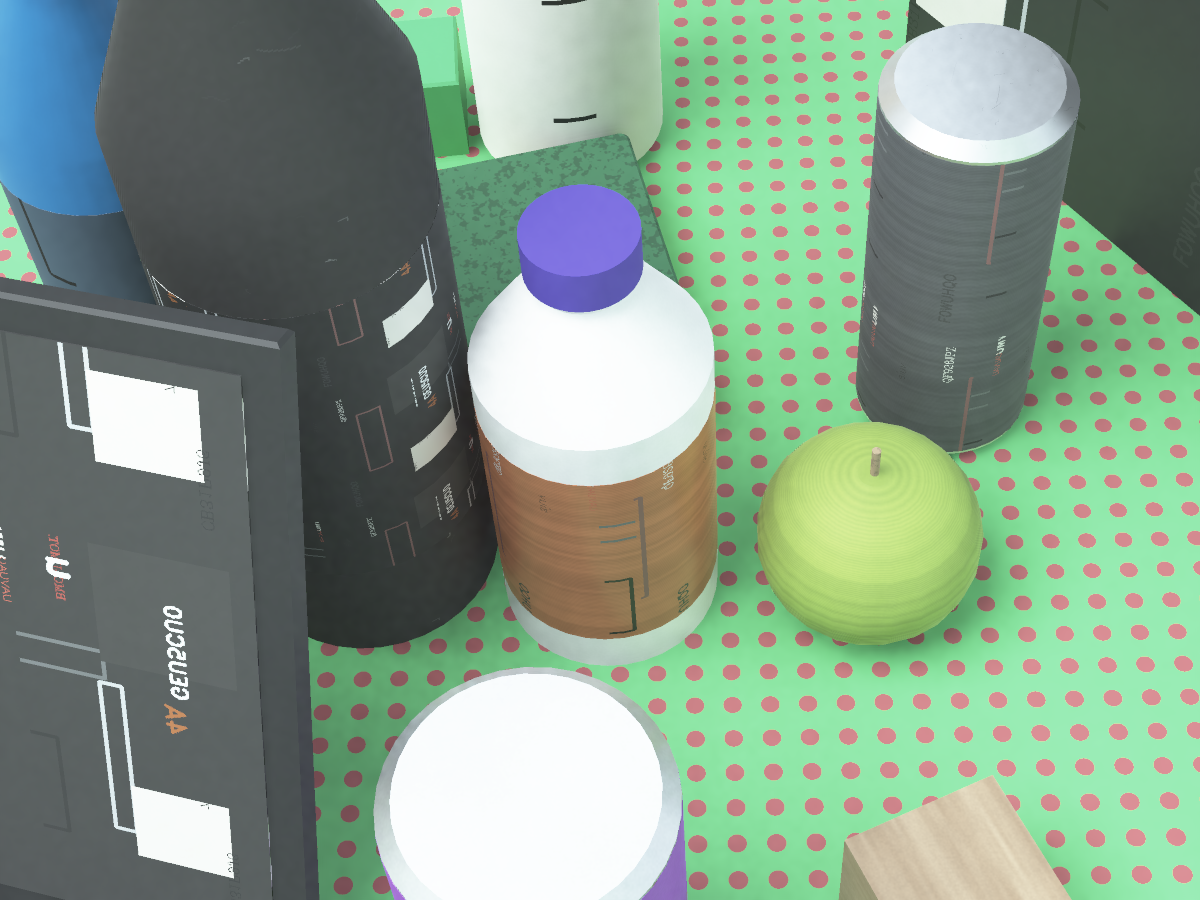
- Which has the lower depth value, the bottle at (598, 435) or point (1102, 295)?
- The bottle at (598, 435)
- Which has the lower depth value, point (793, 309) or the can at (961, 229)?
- The can at (961, 229)
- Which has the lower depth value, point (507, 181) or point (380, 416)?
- Point (380, 416)
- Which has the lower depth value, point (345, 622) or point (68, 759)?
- Point (68, 759)
